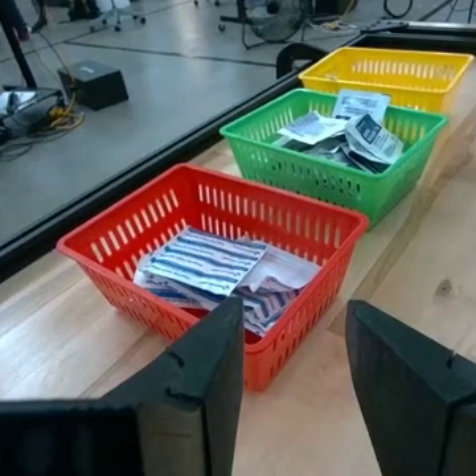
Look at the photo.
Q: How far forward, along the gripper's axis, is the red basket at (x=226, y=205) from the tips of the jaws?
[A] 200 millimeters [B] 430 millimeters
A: [A] 200 millimeters
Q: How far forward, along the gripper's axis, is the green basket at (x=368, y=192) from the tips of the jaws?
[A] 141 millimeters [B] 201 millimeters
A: [B] 201 millimeters
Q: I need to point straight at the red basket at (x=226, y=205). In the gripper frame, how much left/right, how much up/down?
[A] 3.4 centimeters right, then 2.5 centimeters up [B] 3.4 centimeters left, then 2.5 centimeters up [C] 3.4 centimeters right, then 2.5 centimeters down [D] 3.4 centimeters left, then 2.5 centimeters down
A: [D] 3.4 centimeters left, then 2.5 centimeters down
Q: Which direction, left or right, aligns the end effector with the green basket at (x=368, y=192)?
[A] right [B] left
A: [A] right
